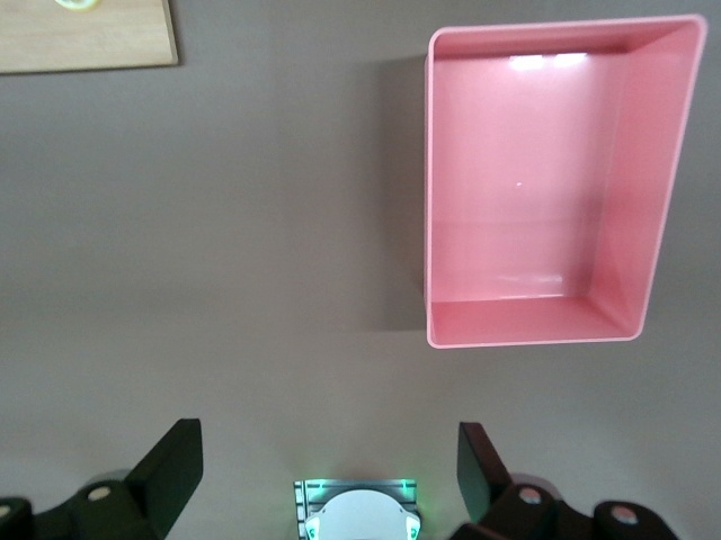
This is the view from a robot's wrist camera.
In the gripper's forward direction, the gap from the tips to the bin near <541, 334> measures 32 centimetres.
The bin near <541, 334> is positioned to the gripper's right.
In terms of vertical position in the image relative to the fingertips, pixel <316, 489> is further down.
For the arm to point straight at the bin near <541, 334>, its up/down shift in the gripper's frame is 5 centimetres down.
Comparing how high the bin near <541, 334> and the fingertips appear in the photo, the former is higher.
